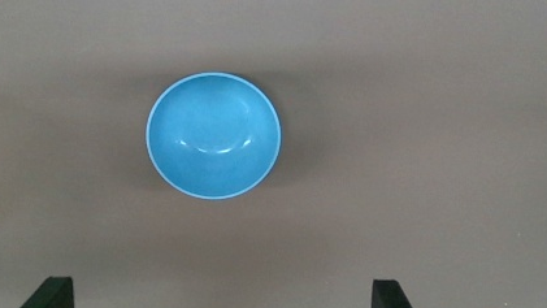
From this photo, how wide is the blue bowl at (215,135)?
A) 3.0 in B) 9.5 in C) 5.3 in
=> C
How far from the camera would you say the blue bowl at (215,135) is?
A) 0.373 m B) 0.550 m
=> B
